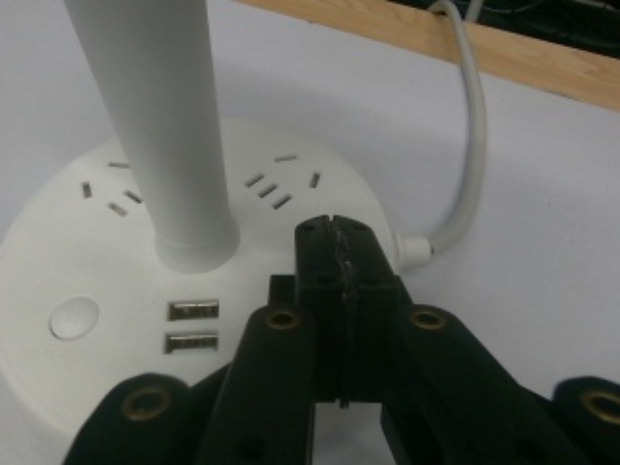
Operator: Is the point at [144, 175] farther from the camera than the point at [452, 272]?
Robot: no
Operator: What is the distance between the camera and the point at [361, 208]? A rough figure will do.
Robot: about 134 mm
Operator: I need to know: is the point at [35, 113] nearer the camera than the point at [190, 340] is?
Robot: no
Operator: please estimate depth for the point at [562, 200]
A rough figure will do.
Robot: about 182 mm
Operator: Please tell me the depth of the point at [171, 216] as seen from the camera. A rough figure will do.
Robot: about 101 mm
